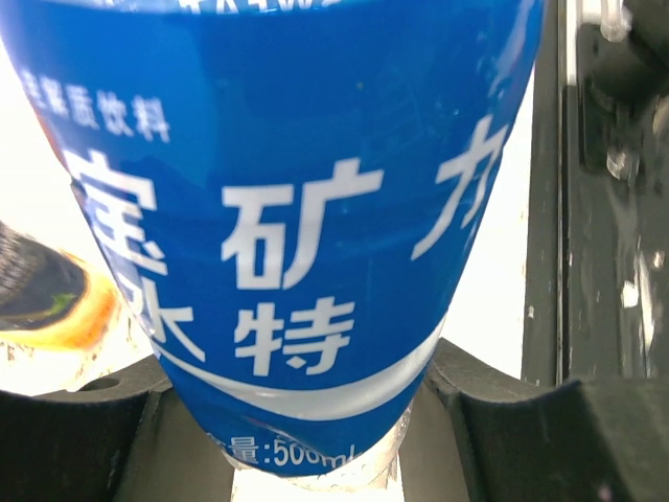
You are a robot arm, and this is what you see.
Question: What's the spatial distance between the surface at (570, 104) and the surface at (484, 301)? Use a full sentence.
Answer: distance from the surface at (570, 104) to the surface at (484, 301) is roughly 24.0 cm

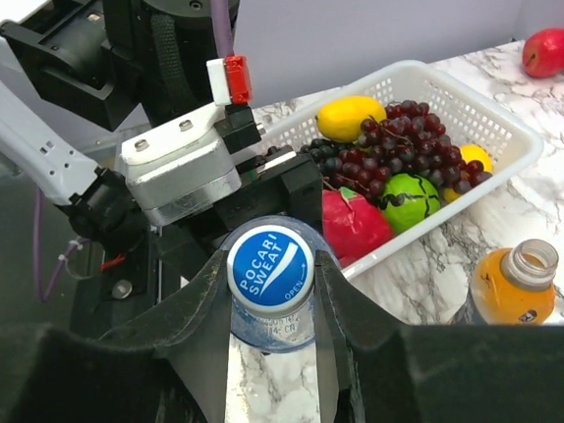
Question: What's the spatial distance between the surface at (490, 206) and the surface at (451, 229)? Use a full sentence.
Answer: distance from the surface at (490, 206) to the surface at (451, 229) is roughly 6.9 cm

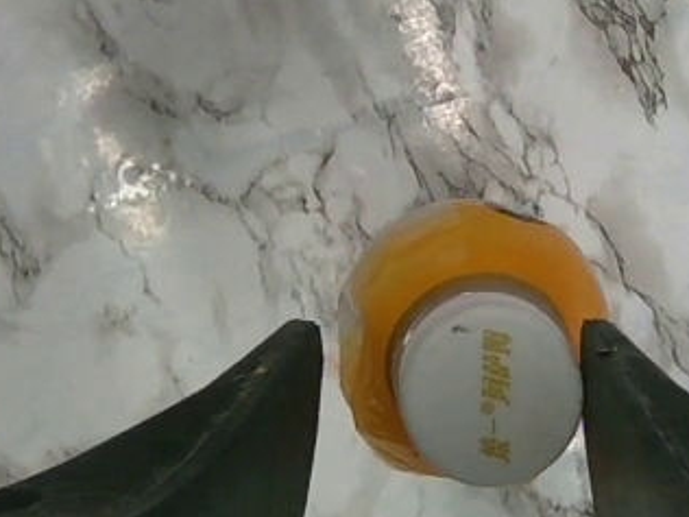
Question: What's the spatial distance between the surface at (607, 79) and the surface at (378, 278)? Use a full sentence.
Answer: distance from the surface at (607, 79) to the surface at (378, 278) is roughly 20.5 cm

